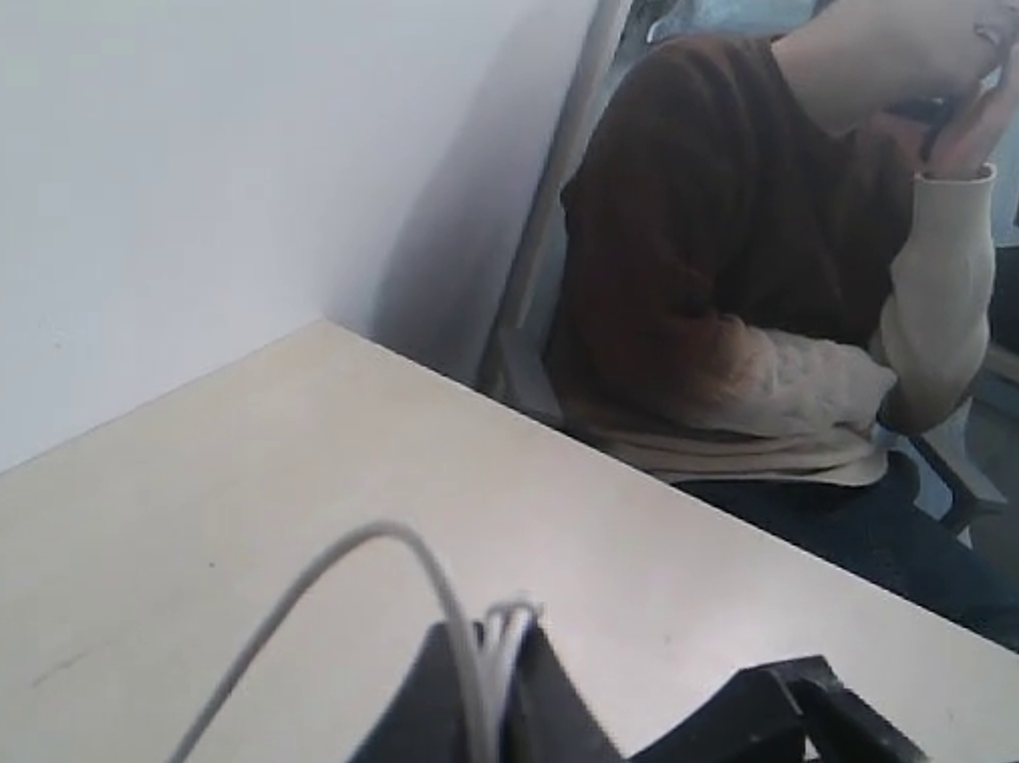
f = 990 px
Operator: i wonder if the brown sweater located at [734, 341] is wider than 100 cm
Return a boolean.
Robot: false
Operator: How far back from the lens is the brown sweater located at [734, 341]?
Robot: 98 cm from the camera.
